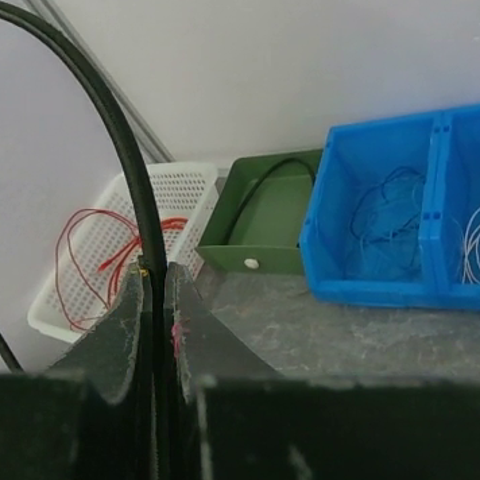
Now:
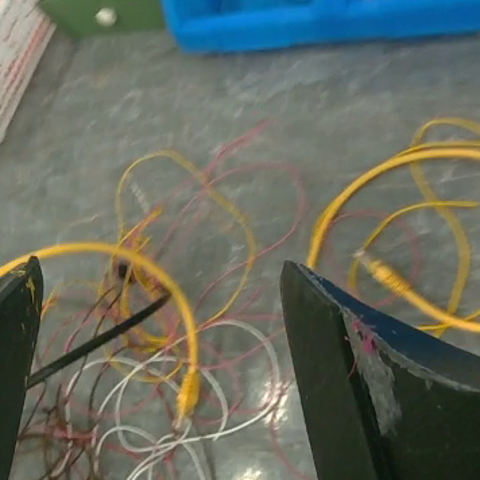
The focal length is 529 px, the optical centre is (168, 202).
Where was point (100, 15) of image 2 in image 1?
[247, 262]
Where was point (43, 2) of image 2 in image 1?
[201, 246]
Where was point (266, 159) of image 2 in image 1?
hidden
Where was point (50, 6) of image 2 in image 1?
[206, 250]
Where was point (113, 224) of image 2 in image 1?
hidden
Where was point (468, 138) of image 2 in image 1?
out of view
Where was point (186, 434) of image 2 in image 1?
out of view
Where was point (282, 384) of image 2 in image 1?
out of view
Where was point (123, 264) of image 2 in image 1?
hidden
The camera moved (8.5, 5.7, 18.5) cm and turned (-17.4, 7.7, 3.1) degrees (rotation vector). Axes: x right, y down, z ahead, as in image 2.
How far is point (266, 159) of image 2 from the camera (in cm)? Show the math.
Match in image 1: hidden, so can't triangulate
Depth by eye ~ 46.4 cm
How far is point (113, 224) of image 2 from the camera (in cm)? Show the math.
Match in image 1: hidden, so can't triangulate
Depth by eye ~ 51.4 cm
